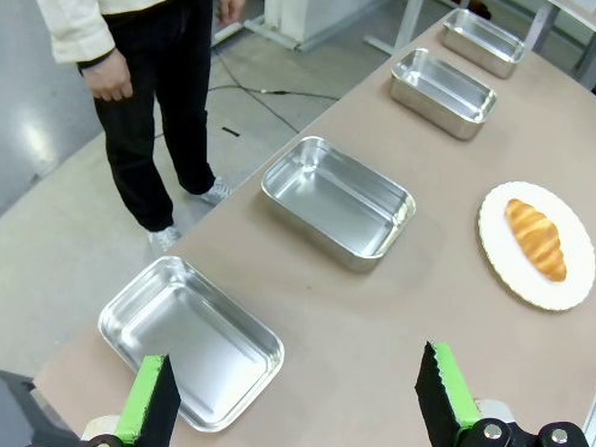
**Not the pixel distance, the real one: how far is the bread at (536, 239) from pixel (490, 79) (metres)?**
0.421 meters

**Find the real distance, not the image one, between pixel (317, 31) and pixel (6, 206). (Unit: metres)**
1.829 meters

**Compute the depth of the bread at (536, 239) in camera coordinates. (Unit: metres)**
0.572 meters

